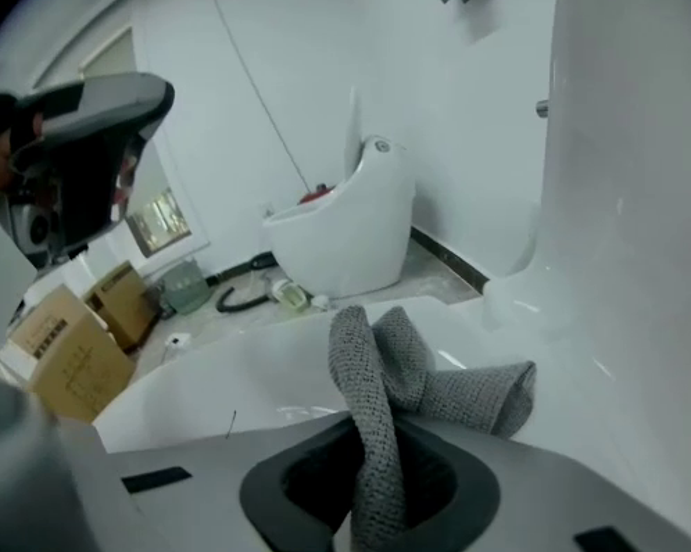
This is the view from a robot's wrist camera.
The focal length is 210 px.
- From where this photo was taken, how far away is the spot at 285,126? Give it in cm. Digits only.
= 138.9
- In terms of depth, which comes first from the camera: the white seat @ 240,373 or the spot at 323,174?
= white seat @ 240,373
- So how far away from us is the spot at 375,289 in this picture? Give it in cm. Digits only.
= 101.4
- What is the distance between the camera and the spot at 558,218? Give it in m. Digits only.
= 0.103
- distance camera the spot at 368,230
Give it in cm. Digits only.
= 82.4
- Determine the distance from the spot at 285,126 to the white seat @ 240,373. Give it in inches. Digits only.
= 67.9
